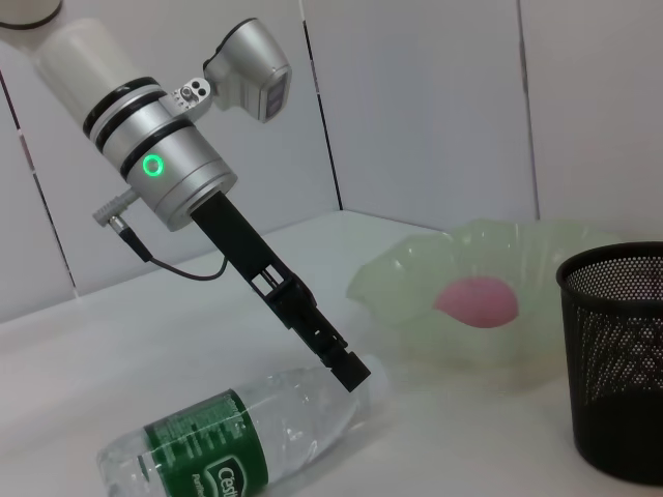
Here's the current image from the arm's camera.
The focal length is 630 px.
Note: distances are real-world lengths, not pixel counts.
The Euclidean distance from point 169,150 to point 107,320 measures 44.2cm.
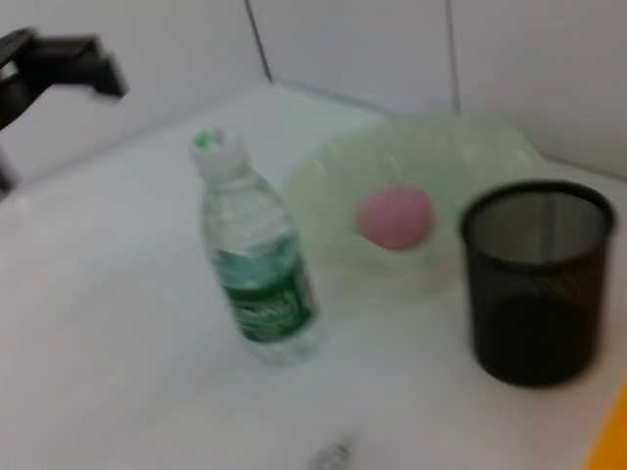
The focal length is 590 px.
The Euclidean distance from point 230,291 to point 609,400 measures 23.7cm.
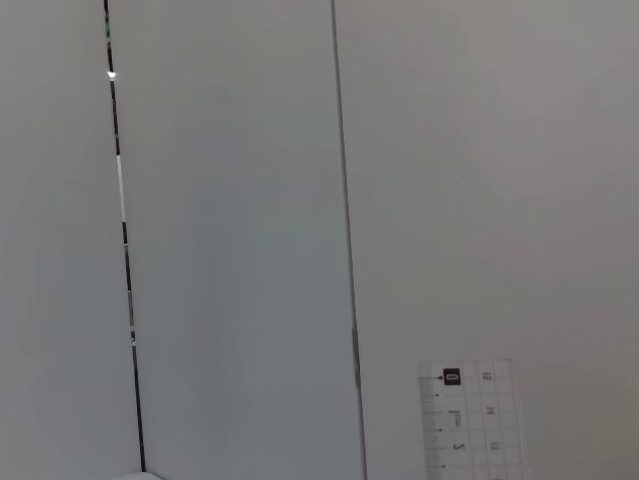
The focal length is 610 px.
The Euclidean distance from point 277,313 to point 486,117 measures 26.7cm.
